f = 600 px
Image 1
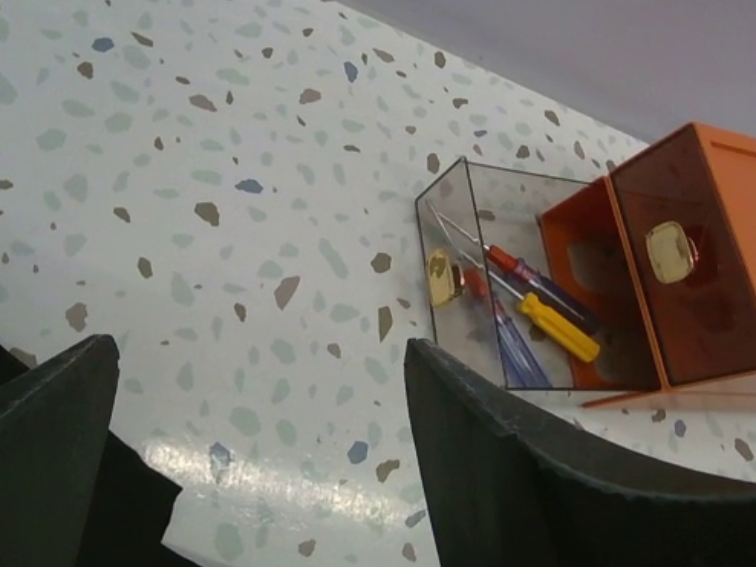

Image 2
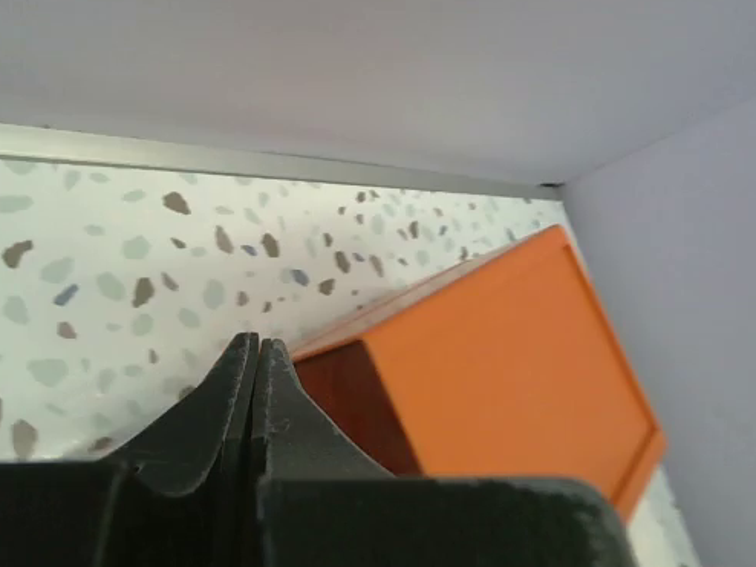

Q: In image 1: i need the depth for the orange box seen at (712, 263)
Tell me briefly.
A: 366 millimeters or so.
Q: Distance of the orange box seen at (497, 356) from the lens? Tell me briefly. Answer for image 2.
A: Its depth is about 304 millimeters.
